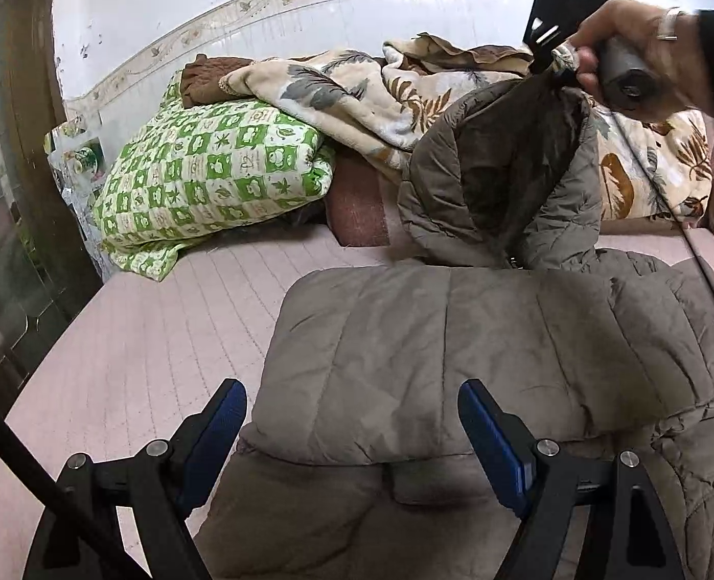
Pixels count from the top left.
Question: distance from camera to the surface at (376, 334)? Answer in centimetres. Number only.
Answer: 20

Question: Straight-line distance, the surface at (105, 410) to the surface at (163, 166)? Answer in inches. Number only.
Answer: 15

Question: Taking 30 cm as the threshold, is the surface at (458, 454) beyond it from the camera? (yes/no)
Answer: no

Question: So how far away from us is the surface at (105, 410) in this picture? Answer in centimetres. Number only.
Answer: 25

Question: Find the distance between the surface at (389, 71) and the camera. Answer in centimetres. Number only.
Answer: 45

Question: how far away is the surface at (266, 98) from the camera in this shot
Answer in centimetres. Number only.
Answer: 39

